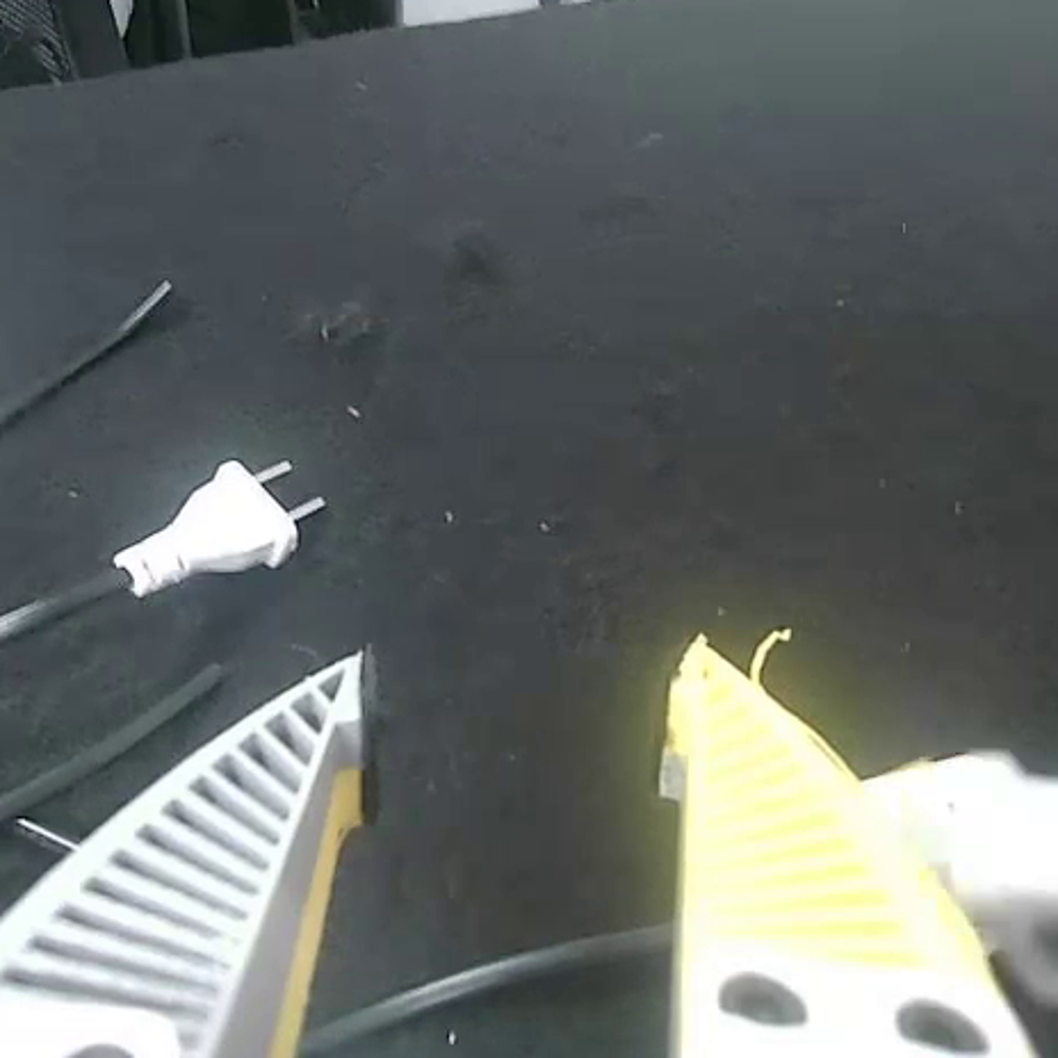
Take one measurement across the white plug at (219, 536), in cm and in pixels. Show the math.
Physical size ≈ 2.1 cm
Opposite edges: (187, 499), (247, 568)
Size in pixels = √((247 − 187)² + (568 − 499)²) = 91 px
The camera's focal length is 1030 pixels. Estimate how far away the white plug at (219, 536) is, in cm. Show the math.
Distance from the camera = focal length × physical size ÷ size in pixels = 1030 × 2.1 ÷ 91 = 23.8 cm
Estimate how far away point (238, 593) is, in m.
0.241
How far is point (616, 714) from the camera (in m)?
0.220
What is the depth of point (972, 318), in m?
0.306
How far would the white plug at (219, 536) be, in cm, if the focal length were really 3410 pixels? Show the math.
Distance from the camera = focal length × physical size ÷ size in pixels = 3410 × 2.1 ÷ 91 = 78.7 cm
